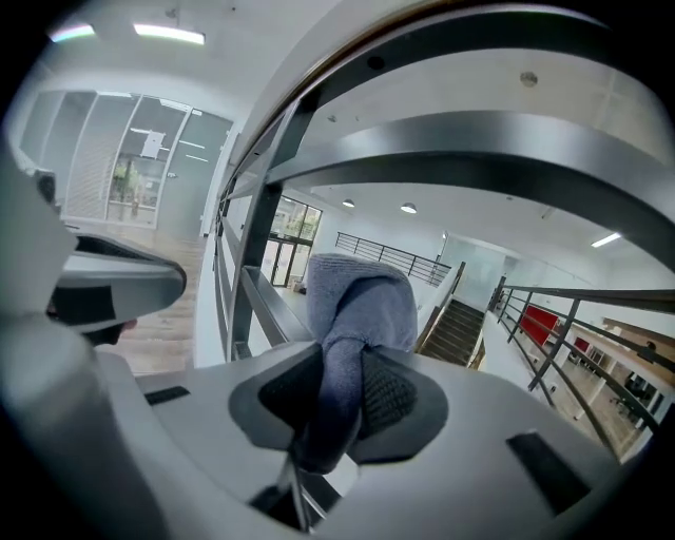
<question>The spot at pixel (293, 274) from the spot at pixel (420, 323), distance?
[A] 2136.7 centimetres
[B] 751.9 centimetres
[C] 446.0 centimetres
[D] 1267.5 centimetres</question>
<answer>B</answer>
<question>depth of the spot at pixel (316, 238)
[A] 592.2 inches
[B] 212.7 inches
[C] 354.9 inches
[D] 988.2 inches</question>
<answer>C</answer>
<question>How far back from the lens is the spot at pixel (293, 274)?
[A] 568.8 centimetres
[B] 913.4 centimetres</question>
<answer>B</answer>
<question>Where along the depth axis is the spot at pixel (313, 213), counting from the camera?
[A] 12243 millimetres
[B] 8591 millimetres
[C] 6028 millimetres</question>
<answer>B</answer>
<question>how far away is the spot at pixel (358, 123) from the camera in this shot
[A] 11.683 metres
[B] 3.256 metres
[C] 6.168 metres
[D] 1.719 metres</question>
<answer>B</answer>
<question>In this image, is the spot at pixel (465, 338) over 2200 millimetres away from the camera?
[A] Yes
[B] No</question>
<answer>A</answer>
